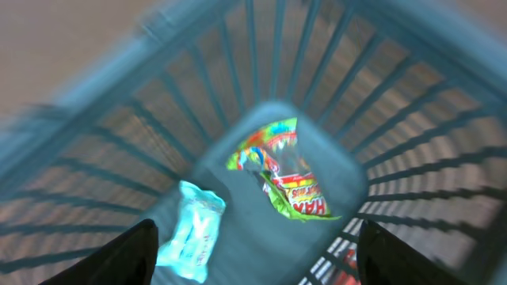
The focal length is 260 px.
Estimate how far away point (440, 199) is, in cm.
22.9
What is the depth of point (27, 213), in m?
0.206
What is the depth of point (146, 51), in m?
0.206
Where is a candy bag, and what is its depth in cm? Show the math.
Position in the image: (268, 155)
Edges: (257, 131), (293, 218)
Apparent span = √((293 - 257)² + (218 - 131)²) = 94 px
Real span ≈ 14.5 cm
Depth = focal length · real span / apparent span = 260 · 14.5 / 94 = 40.1 cm
